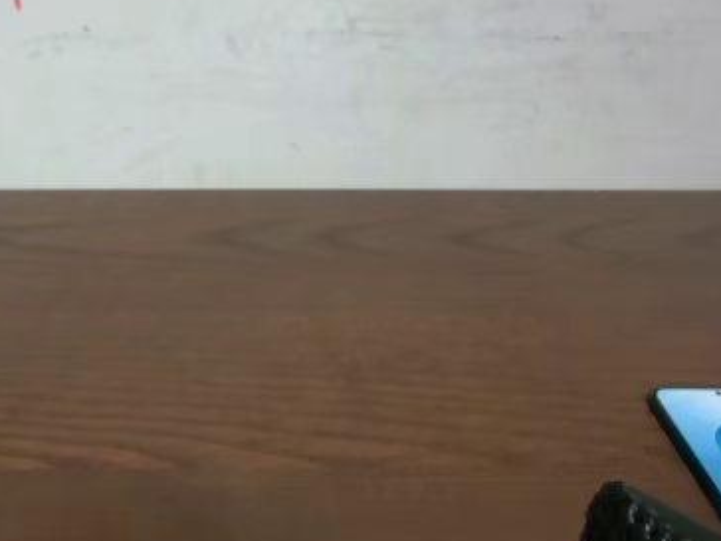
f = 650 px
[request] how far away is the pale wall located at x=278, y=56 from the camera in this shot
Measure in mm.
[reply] 557
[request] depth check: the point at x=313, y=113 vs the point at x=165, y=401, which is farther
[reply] point at x=313, y=113
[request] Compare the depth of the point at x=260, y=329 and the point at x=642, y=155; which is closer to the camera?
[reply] point at x=260, y=329
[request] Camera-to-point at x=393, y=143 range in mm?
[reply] 608
